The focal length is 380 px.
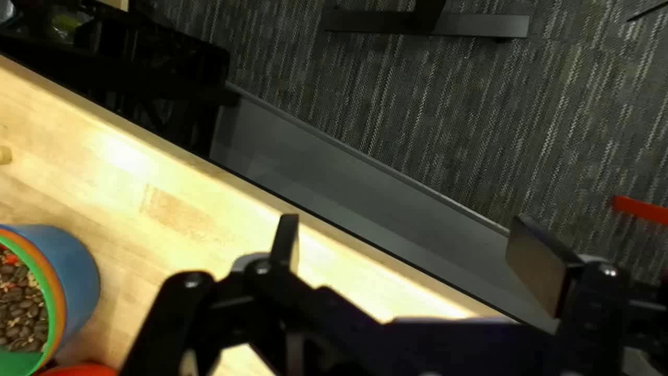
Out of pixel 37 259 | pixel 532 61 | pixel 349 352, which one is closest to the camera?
pixel 349 352

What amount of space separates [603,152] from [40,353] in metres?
1.360

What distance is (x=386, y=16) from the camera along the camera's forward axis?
1.166 m

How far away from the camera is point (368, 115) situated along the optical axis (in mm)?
1252

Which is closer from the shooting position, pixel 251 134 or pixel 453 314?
pixel 453 314

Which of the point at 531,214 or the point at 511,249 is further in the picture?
the point at 531,214

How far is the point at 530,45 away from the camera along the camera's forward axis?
115.3 cm

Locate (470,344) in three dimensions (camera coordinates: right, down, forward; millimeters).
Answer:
(31, 35, 87)

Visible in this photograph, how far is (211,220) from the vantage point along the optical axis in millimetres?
305

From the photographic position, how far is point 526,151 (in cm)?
118.4

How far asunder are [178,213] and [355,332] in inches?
10.32

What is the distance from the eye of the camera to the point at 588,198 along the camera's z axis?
3.826 ft

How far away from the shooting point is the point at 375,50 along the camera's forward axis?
122.1 cm

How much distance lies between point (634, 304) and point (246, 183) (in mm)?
260

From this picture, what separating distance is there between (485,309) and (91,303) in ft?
1.057

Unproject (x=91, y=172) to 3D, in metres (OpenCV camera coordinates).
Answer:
(-0.200, -0.014, 0.315)

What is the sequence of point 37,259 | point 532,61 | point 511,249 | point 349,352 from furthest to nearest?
point 532,61, point 37,259, point 511,249, point 349,352

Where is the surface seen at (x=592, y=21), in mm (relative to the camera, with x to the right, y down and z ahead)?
(753, -489, 1122)

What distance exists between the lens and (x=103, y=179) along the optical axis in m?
0.315

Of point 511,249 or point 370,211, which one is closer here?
point 511,249

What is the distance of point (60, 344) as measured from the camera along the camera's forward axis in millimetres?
307

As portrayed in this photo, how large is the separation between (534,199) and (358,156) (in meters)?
0.563

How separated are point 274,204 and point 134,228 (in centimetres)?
12.1
